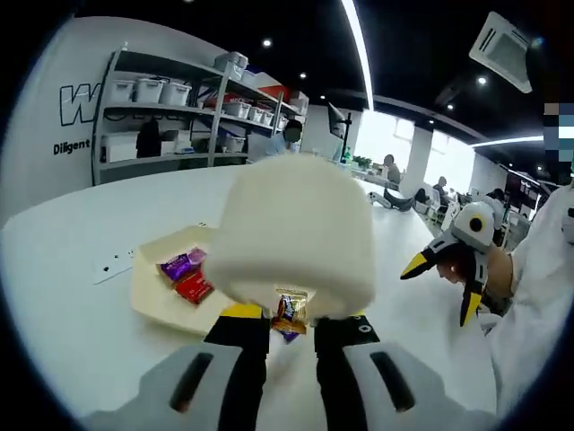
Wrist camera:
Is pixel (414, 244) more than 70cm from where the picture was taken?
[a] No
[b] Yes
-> a
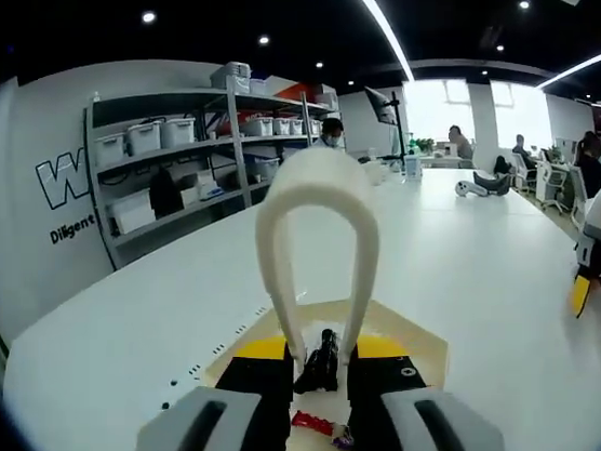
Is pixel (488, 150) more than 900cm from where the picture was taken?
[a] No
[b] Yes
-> a
